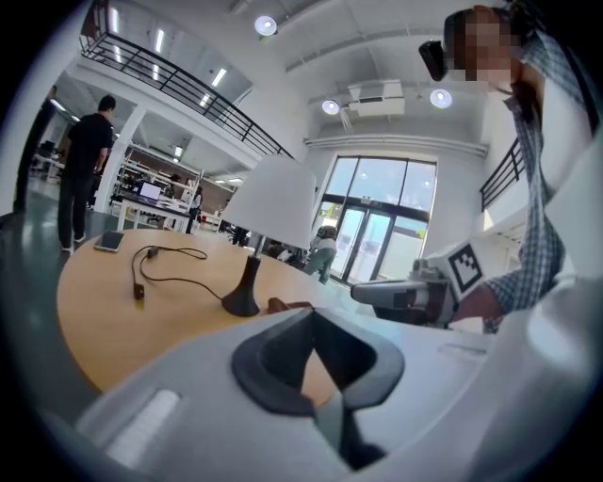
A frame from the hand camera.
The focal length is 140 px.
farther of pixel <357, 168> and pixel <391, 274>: pixel <357, 168>
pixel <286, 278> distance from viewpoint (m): 0.65
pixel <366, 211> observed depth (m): 3.74
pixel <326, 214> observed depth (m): 4.37
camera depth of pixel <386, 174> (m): 3.57
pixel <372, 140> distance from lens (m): 3.39
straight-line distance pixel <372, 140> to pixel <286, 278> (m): 4.54
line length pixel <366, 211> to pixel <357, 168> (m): 1.53
